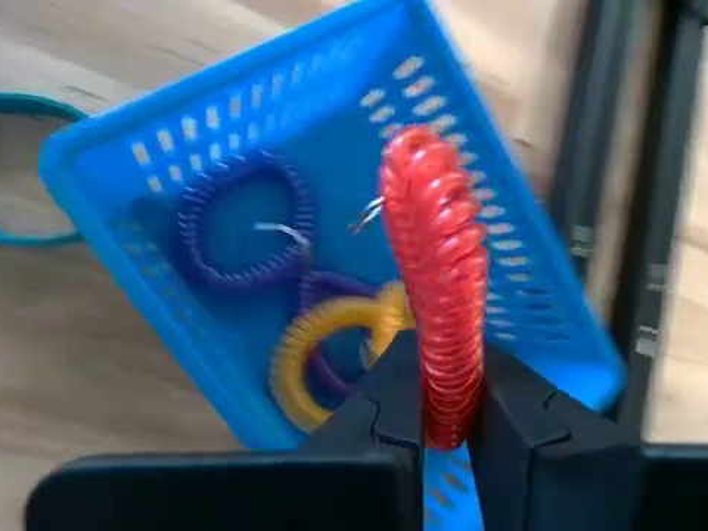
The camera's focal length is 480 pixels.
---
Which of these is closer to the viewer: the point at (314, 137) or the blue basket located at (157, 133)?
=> The nearer one is the blue basket located at (157, 133).
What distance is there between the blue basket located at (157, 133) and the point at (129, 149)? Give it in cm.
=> Somewhere around 0.8 centimetres.
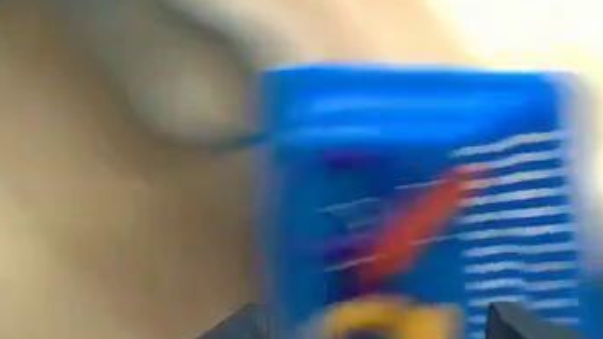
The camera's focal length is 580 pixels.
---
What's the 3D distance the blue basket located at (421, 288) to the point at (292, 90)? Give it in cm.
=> Estimated: 9.6 centimetres.
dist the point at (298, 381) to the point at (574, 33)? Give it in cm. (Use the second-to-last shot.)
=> Around 22.5 centimetres.
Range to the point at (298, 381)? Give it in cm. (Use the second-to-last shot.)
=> Roughly 16.5 centimetres.
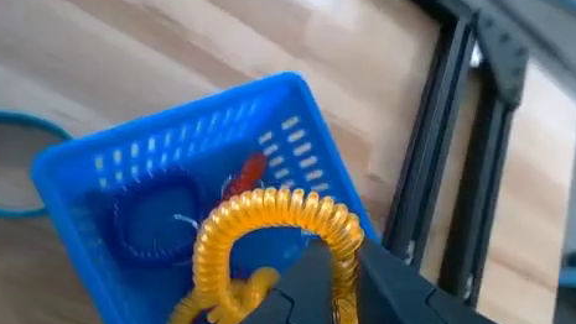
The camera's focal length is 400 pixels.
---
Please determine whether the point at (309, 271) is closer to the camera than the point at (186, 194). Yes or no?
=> Yes.
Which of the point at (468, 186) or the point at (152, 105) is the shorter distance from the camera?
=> That would be the point at (152, 105).
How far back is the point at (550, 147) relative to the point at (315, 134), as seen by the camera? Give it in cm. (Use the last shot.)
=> My estimate is 18.0 centimetres.
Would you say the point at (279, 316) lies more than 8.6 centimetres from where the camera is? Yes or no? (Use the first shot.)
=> Yes.
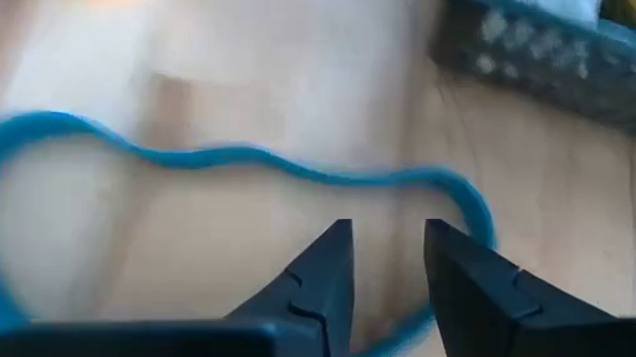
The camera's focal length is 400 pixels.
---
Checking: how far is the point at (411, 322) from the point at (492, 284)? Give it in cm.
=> I get 5.7 centimetres.
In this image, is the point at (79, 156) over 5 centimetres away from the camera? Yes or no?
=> Yes.
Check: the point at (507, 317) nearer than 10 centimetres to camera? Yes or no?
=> Yes.
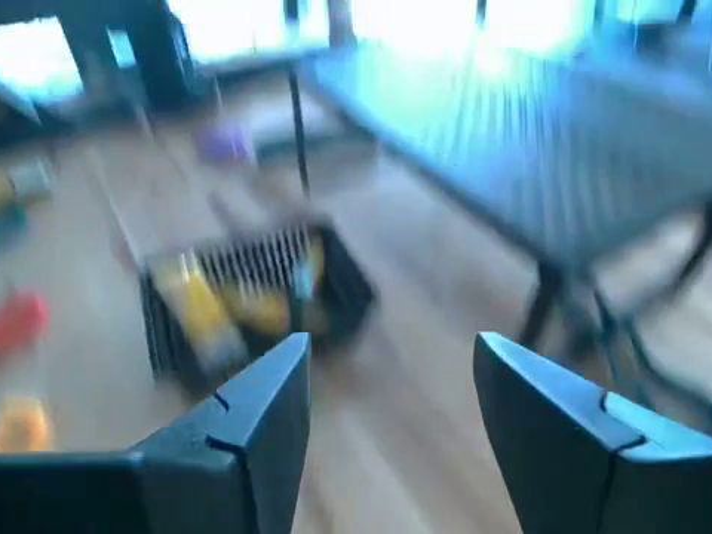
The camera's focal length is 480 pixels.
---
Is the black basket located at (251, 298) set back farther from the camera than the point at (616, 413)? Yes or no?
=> Yes.
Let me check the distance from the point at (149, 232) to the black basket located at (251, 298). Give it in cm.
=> It comes to 17.9 centimetres.
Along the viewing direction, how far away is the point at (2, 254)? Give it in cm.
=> 46.0 centimetres.
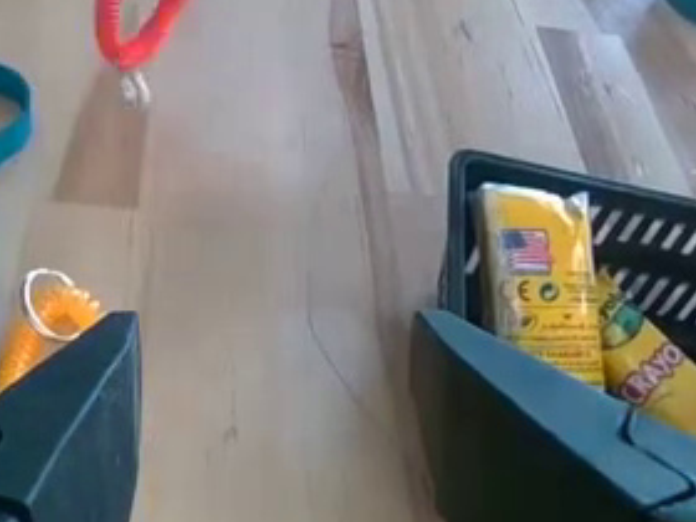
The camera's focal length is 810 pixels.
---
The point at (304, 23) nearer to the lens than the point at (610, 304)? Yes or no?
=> No.
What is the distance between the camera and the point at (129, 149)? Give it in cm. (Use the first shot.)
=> About 12.3 centimetres from the camera.
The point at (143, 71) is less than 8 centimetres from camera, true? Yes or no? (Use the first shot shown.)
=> No.
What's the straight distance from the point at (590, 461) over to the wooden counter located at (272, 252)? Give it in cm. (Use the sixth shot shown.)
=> 21.9 centimetres or so.
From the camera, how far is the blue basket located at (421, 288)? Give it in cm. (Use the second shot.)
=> Approximately 21.4 centimetres.
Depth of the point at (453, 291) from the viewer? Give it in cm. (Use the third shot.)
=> That's 25.8 centimetres.
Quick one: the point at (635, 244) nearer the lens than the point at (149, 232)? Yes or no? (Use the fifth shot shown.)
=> Yes.
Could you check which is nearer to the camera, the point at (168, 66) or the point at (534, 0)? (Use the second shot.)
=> The point at (168, 66) sits closer.
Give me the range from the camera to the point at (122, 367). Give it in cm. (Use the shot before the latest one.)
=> About 36.6 centimetres from the camera.
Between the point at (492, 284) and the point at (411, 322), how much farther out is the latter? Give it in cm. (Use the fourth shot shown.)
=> The gap is 5.1 centimetres.
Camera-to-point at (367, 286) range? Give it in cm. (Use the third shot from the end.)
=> Approximately 12.0 centimetres.
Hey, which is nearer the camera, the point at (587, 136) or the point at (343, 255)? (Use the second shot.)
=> The point at (343, 255) is nearer the lens.
